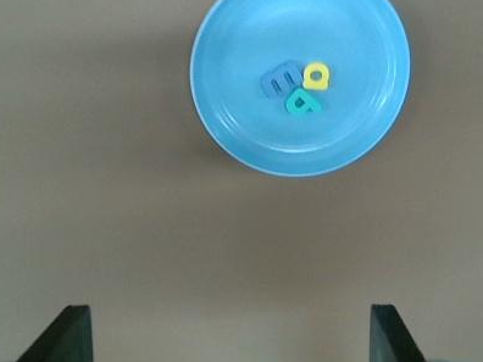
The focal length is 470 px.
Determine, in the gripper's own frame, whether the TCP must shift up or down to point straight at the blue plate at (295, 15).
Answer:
Up.
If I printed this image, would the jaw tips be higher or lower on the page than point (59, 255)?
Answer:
Lower.
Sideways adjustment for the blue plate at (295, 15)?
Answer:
Right by 4.0 centimetres.
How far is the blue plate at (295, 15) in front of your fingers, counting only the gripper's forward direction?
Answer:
27.2 centimetres.
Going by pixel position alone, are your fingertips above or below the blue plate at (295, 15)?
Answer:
Below.
